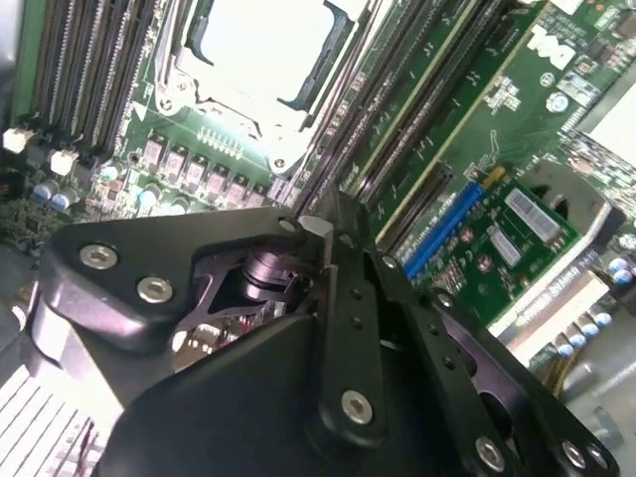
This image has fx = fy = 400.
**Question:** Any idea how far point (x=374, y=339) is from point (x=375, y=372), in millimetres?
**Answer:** 10 mm

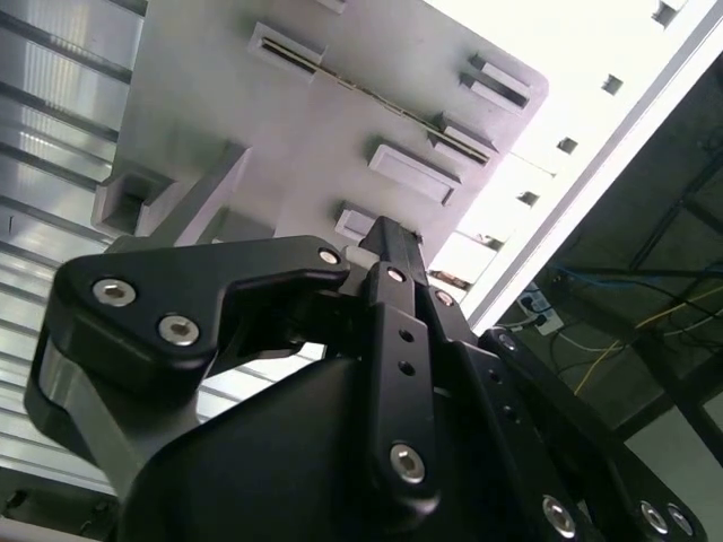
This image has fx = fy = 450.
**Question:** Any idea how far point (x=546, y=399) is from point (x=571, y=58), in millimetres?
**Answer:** 223 mm

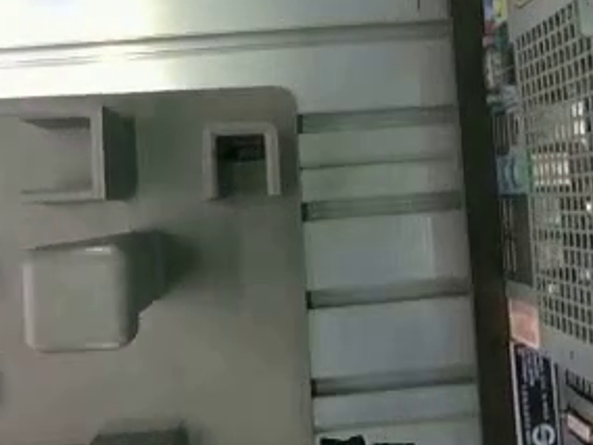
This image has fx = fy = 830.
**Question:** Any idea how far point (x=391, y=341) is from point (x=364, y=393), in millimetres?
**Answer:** 26 mm

